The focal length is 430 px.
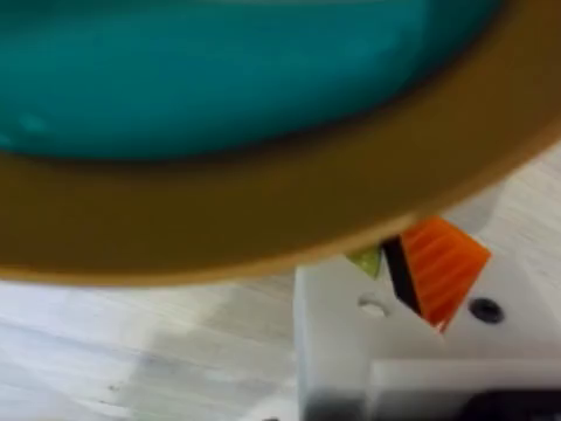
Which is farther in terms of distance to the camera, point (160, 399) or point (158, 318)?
point (160, 399)

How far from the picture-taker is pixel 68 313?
0.231 metres

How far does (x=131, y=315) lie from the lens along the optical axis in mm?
233

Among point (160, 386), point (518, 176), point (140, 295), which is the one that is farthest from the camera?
point (160, 386)

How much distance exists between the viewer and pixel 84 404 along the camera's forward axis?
28.6 cm

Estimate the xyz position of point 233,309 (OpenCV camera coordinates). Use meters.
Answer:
(-0.026, 0.054, 0.233)

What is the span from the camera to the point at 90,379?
269 mm

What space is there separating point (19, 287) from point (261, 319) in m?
0.127

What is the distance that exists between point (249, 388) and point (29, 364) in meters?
0.136

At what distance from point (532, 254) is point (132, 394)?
0.836ft

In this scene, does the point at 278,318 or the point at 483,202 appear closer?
the point at 483,202

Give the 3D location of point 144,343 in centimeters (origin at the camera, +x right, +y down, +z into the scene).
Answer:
(-8.0, 7.8, 24.8)

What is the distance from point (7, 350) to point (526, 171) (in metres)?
0.291

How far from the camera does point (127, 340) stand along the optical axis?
246 mm

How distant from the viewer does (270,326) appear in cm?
24.3

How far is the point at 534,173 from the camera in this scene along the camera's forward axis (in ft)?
0.609

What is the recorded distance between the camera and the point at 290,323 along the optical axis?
0.791 feet
